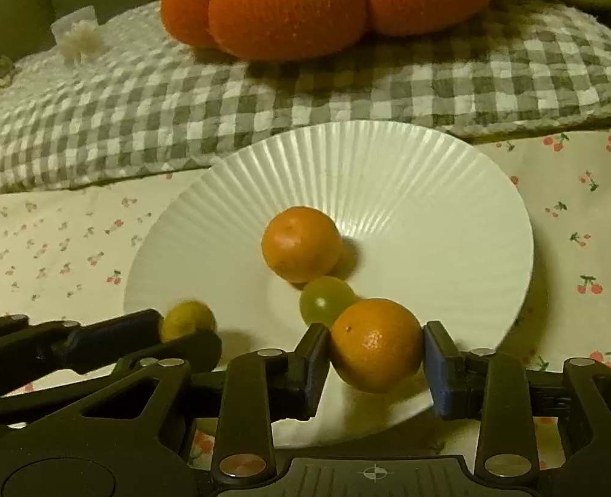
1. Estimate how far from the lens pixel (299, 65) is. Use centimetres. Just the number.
35.4
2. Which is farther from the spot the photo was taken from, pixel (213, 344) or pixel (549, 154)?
pixel (549, 154)
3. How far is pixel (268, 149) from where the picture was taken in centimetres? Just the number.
29.7
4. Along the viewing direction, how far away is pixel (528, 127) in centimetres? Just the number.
27.3
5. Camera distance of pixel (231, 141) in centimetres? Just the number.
35.0
